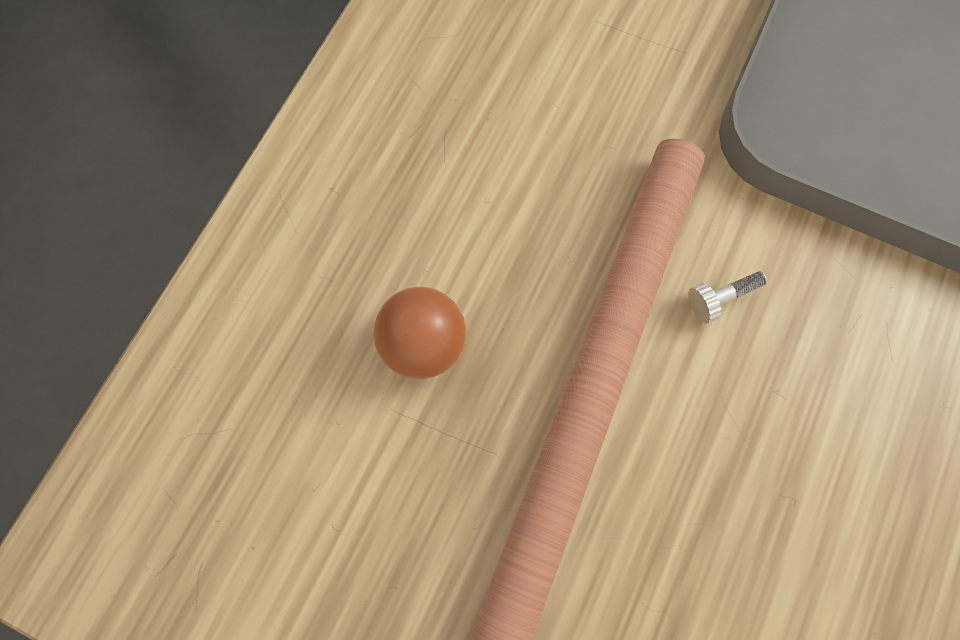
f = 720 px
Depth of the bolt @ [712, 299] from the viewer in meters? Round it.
0.34 m.
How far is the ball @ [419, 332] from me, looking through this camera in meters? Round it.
0.31 m.
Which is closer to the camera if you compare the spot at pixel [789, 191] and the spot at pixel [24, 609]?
The spot at pixel [24, 609].
